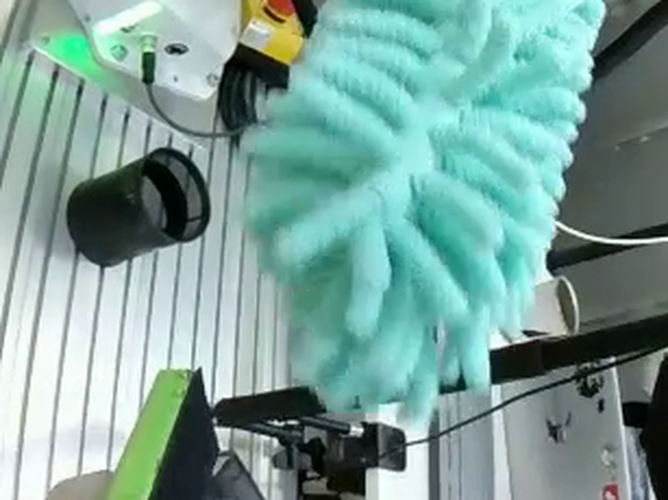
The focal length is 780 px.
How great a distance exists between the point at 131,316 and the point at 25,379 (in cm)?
11.1

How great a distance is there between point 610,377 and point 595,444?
7.2 cm

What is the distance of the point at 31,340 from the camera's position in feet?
1.632

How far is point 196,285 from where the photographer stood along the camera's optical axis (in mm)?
650

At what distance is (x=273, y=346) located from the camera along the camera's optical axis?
722 mm

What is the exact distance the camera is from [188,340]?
62.1 cm

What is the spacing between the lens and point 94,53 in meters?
0.607

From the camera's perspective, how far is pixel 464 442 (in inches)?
30.73

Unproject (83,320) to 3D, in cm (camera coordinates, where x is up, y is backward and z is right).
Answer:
(-5.2, -54.0, -17.8)

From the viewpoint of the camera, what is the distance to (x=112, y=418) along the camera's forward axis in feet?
1.760

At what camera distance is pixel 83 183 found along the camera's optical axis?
21.89 inches

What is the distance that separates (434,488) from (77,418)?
357 mm

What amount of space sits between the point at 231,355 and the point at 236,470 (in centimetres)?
11.8

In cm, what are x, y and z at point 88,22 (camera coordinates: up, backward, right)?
(18.2, -59.6, -20.0)

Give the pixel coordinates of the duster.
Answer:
(447, 66)
